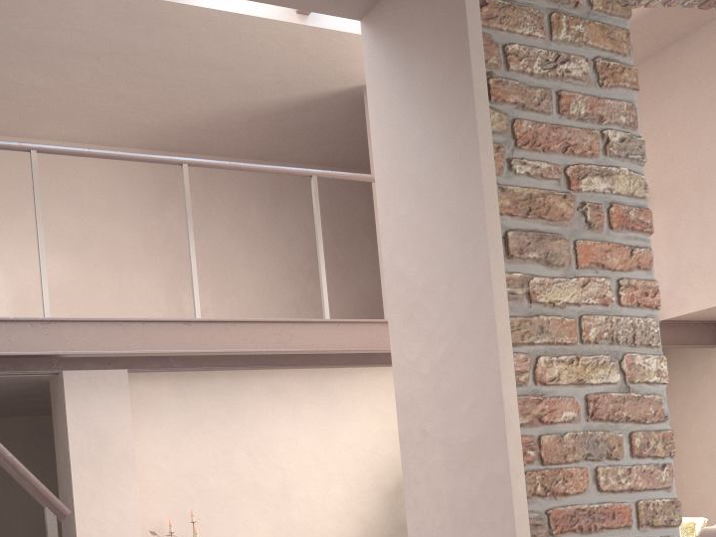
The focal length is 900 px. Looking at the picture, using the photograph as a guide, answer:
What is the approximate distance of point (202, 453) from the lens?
19.4ft

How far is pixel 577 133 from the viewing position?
6.41 ft

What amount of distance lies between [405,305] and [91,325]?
3.45m

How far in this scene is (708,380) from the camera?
7595mm

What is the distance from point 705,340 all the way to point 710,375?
1.11 feet

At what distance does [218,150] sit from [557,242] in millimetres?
6867

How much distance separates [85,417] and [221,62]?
2826mm

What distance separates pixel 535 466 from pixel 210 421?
4529mm

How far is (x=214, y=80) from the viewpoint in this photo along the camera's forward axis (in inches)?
281

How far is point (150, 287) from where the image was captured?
313 inches

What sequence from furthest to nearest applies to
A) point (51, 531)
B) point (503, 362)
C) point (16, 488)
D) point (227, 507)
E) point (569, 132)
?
point (16, 488)
point (227, 507)
point (51, 531)
point (569, 132)
point (503, 362)

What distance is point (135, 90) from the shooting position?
282 inches

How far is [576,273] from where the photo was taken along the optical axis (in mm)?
1879

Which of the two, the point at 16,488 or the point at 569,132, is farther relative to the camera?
the point at 16,488

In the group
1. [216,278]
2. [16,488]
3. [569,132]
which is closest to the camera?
[569,132]

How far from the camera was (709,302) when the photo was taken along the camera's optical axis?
685cm

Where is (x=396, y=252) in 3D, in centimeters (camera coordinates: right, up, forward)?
(8, 3, 206)

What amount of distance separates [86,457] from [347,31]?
340 cm

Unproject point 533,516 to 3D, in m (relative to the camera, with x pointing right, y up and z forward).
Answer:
(0.34, -0.47, 1.67)

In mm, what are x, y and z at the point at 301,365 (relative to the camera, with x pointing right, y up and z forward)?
(-400, -683, 6416)

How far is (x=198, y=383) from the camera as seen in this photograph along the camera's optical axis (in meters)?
6.02

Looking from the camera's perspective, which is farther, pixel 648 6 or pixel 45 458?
pixel 45 458

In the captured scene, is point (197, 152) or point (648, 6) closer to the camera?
point (648, 6)
